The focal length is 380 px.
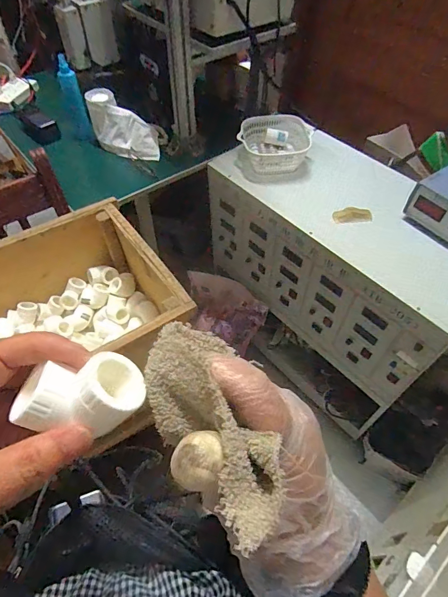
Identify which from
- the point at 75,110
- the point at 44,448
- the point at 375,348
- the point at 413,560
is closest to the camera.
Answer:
the point at 44,448

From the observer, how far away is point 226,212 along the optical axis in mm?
1096

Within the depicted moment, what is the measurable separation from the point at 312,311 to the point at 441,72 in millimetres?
676

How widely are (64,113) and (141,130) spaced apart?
0.823 ft

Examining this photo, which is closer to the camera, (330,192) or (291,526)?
(291,526)

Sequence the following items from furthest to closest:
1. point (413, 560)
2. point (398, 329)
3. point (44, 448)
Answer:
point (398, 329) > point (413, 560) > point (44, 448)

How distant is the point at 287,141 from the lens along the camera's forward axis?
40.63 inches

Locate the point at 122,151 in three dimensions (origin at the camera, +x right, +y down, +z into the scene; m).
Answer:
(-0.279, -0.405, 1.043)

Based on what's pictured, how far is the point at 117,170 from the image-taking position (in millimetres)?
1058

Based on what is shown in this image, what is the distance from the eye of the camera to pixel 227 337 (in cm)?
139.3

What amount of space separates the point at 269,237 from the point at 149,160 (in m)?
0.389

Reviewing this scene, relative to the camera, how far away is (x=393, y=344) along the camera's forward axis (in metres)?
0.847

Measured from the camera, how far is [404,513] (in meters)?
1.135

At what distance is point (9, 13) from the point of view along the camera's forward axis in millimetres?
1926

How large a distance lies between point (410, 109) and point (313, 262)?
0.520 m

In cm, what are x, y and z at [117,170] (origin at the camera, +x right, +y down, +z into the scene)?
(-29.6, -35.7, 105.8)

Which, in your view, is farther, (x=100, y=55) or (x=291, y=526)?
(x=100, y=55)

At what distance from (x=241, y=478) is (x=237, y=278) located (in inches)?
44.03

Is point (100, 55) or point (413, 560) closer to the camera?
point (413, 560)

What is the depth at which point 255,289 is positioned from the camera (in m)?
1.216

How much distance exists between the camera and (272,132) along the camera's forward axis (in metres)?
1.021

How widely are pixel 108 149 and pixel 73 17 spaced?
0.329 meters

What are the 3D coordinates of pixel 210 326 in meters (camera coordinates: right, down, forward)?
(-0.049, 0.107, 1.437)
